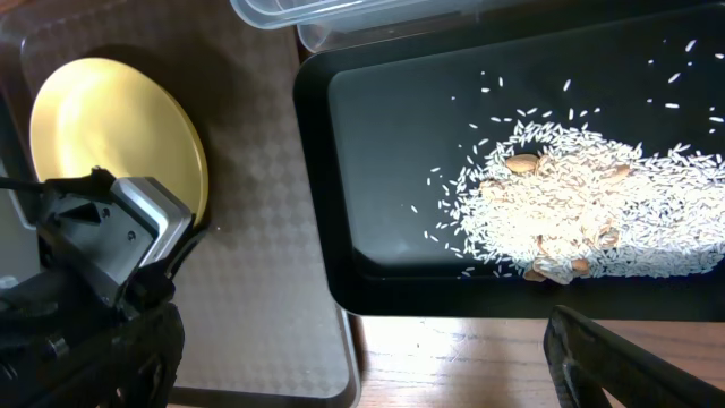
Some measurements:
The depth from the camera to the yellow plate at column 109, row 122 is 32.8 centimeters.
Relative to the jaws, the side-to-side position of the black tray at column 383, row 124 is 1.6 centimeters right.
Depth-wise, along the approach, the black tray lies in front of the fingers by 19.7 centimeters.
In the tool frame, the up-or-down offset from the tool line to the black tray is 1.1 centimeters up.
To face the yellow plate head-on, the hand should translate 22.6 centimeters left and 0.0 centimeters up.
